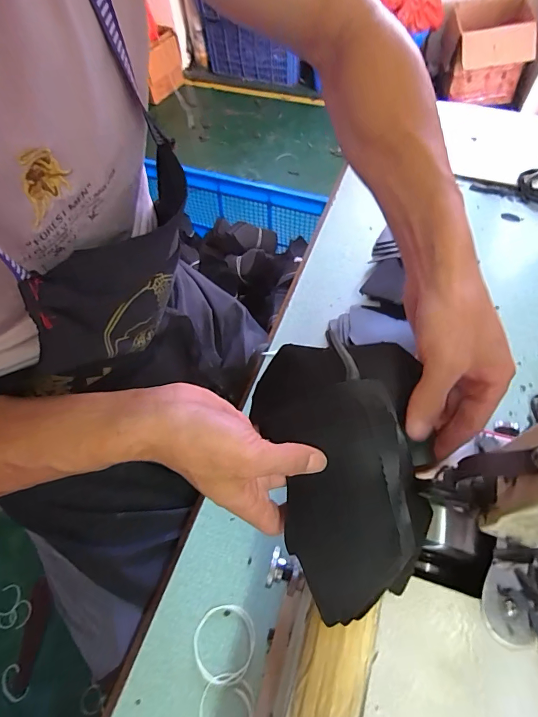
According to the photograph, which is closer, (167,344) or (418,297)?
(418,297)

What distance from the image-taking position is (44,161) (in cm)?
19.6

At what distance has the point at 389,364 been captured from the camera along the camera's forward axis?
0.308 metres

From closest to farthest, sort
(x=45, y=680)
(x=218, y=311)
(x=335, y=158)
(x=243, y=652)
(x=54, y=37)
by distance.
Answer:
(x=54, y=37) < (x=243, y=652) < (x=218, y=311) < (x=45, y=680) < (x=335, y=158)

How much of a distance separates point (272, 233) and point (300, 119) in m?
1.463

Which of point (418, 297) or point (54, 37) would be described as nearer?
point (54, 37)

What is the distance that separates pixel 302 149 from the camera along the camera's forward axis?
215.3 centimetres

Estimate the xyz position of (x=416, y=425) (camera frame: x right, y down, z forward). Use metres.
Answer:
(0.103, 0.047, 0.273)

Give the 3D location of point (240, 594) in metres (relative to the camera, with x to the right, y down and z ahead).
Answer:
(-0.028, 0.233, 0.386)

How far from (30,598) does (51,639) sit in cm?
13.3

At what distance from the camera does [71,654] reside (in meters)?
1.084

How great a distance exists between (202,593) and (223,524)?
2.58 inches

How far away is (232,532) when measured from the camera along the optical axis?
41.3cm

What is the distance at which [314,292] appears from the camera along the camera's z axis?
572mm

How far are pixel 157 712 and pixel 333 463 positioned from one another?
28.5 centimetres

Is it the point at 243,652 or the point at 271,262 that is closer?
the point at 243,652

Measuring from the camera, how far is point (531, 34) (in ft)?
6.404

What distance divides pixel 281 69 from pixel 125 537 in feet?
9.127

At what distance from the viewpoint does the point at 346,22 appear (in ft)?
0.940

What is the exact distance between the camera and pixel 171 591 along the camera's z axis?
0.388m

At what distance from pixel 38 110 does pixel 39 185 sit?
3.7 cm

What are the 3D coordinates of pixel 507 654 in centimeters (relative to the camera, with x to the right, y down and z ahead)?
(14.8, 18.4, 24.4)

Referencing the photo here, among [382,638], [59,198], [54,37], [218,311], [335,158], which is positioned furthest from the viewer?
[335,158]
